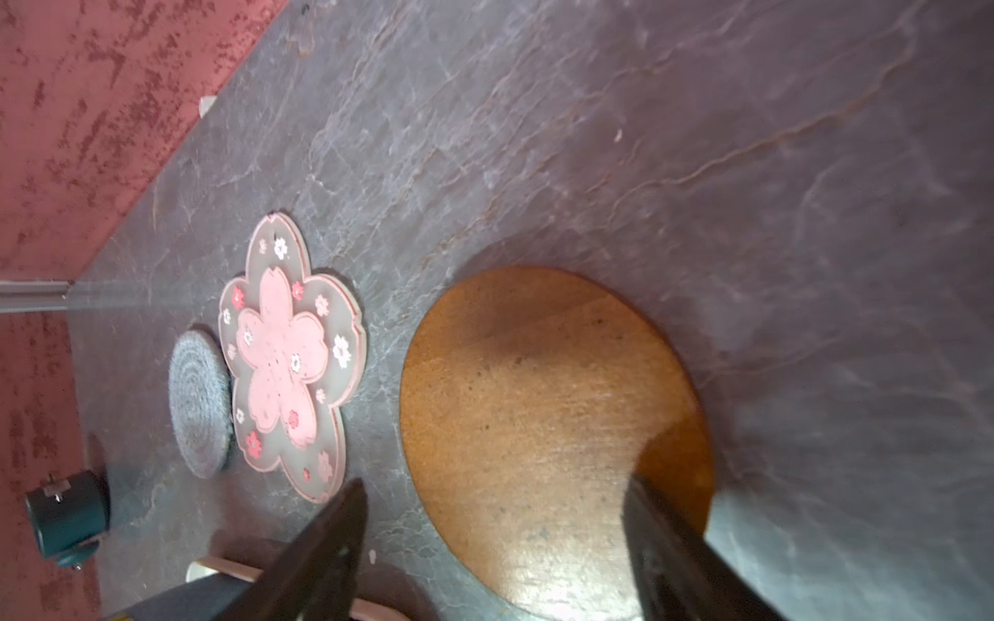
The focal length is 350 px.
Operator: Euclidean distance, fingertips → the flower coaster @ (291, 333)?
Robot: 15.9 centimeters
